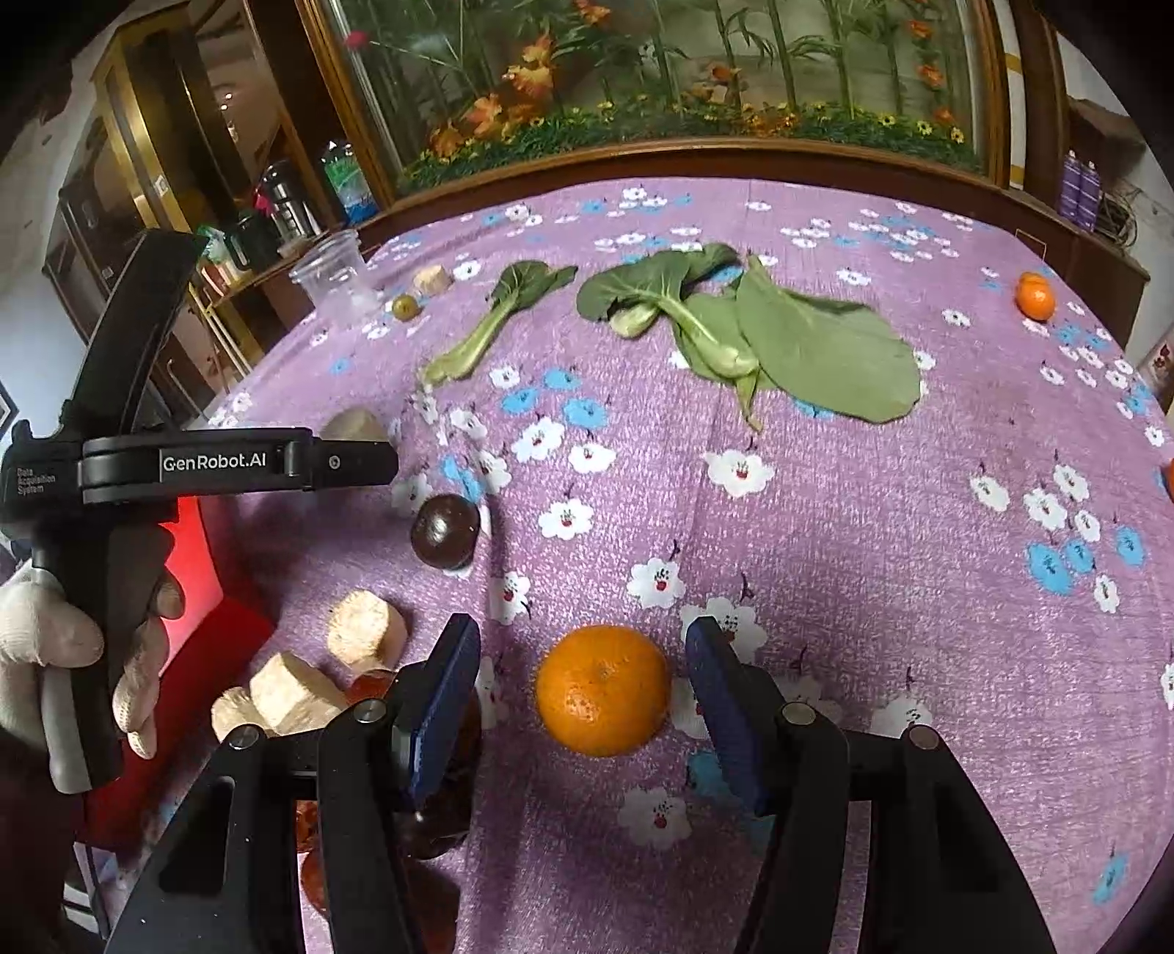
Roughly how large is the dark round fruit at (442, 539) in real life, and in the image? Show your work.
True size ≈ 2.9 cm
Endpoints: (436, 568), (454, 494)
Size in the image = √((454 - 436)² + (568 - 494)²) = 76 px
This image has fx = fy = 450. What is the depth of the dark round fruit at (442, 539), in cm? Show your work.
Depth = focal length · true size / size in the image = 450 · 2.9 / 76 = 17.2 cm
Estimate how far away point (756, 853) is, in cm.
8.8
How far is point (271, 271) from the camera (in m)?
1.148
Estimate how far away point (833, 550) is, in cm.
13.8
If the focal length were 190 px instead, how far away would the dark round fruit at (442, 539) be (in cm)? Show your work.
Depth = focal length · true size / size in the image = 190 · 2.9 / 76 = 7.2 cm
